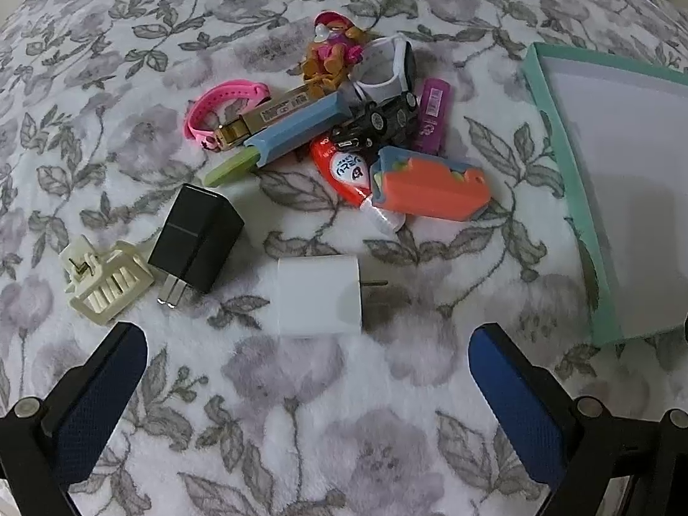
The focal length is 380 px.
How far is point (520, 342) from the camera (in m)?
0.188
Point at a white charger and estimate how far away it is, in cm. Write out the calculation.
Pixel: (318, 296)
Edges: (277, 298), (360, 294)
Size in pixels = √((360 − 277)² + (298 − 294)²) = 83 px
True size ≈ 4.2 cm
Depth = focal length × true size / size in pixels = 380 × 4.2 / 83 = 19.2 cm
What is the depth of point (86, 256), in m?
0.194
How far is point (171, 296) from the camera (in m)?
0.223
